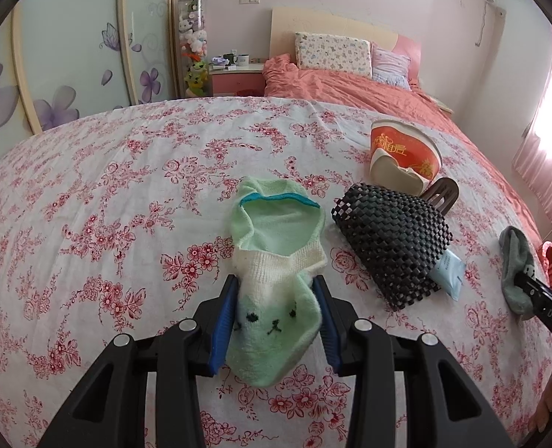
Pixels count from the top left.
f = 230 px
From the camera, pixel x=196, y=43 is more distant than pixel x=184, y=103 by 1071 mm.
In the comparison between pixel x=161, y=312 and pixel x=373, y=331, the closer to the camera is pixel x=373, y=331.
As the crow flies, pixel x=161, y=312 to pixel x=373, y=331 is 110 mm.
